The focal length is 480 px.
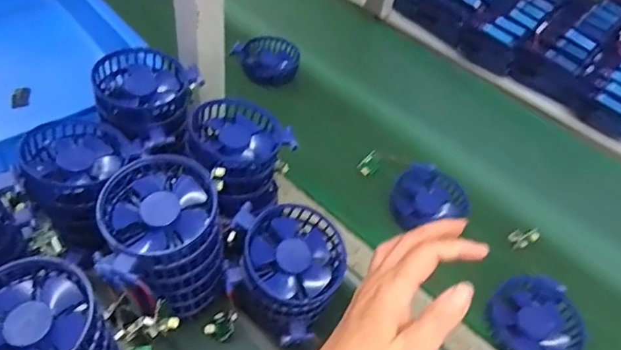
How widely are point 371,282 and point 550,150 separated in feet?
1.85

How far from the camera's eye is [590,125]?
2.379 feet

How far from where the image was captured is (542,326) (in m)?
0.48

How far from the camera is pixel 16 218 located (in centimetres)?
40.5

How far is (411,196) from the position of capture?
0.57m

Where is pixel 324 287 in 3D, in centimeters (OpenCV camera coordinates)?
(1.1, 9.8, 41.7)

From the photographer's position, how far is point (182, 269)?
380 millimetres

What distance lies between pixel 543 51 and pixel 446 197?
0.33 meters

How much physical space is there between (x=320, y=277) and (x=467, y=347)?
173 millimetres

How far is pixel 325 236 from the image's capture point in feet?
1.46

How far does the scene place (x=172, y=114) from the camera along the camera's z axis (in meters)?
0.47

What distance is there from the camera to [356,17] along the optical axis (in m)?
0.85

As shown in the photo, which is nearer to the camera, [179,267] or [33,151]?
[179,267]

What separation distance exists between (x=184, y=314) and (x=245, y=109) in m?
0.21

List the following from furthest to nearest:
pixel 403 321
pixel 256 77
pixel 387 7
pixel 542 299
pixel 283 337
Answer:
pixel 387 7
pixel 256 77
pixel 542 299
pixel 283 337
pixel 403 321

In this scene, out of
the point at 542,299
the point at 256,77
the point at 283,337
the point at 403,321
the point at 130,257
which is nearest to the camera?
the point at 403,321

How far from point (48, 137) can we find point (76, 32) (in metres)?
0.44

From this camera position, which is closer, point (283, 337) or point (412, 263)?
point (412, 263)

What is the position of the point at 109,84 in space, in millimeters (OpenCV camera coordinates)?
(-210, -94, 489)

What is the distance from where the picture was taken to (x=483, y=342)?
1.592ft

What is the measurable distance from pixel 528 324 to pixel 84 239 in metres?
0.44

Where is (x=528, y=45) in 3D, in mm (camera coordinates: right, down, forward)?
(337, -200, 745)
